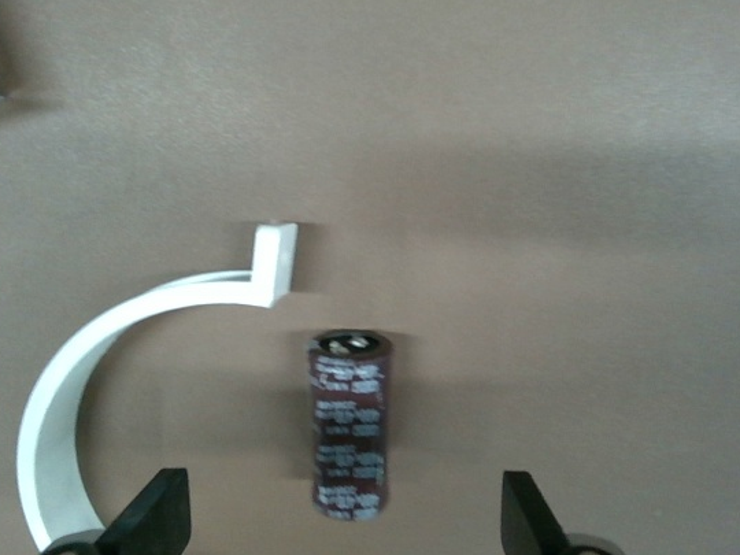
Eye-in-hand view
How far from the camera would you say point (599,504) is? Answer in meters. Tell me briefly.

Looks like 0.209 metres.

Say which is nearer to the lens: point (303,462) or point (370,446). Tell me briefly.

Pretty sure it's point (370,446).

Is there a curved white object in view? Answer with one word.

Yes

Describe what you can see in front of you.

A dark brown cylinder covered in rows of pale printed text lies on a plain brownish-grey surface. To its left is a curved white piece with a squared-off end, and two black gripper fingers show at the bottom edge. Soft shadows fall across the surface.

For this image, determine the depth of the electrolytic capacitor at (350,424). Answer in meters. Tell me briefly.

Roughly 0.175 metres.

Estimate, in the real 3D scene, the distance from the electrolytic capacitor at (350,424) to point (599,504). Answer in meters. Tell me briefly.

About 0.114 metres.

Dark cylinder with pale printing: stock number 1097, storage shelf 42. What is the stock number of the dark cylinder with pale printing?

The stock number of the dark cylinder is 1097.

